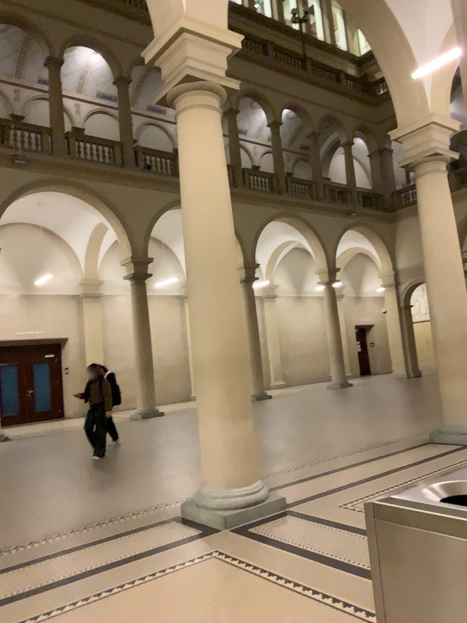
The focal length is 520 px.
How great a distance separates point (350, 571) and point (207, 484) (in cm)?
189

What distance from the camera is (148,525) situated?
4543mm

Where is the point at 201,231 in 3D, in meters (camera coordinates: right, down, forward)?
(-0.29, -0.70, 4.94)

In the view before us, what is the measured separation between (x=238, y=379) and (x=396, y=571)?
3.45m

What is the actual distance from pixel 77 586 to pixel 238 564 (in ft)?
3.57

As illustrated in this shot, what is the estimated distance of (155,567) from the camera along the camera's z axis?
145 inches

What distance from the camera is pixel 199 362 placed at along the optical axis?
4.86m

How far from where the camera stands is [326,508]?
4617mm

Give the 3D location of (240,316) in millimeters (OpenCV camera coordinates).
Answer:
(80, 110, 4922)

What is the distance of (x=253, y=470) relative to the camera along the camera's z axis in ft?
16.0

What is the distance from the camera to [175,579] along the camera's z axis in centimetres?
345

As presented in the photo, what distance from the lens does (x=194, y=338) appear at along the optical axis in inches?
192

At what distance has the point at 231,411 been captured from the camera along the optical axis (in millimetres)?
4766

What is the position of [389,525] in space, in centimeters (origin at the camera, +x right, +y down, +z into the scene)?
(42, 60, 140)

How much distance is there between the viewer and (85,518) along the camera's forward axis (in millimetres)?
4781
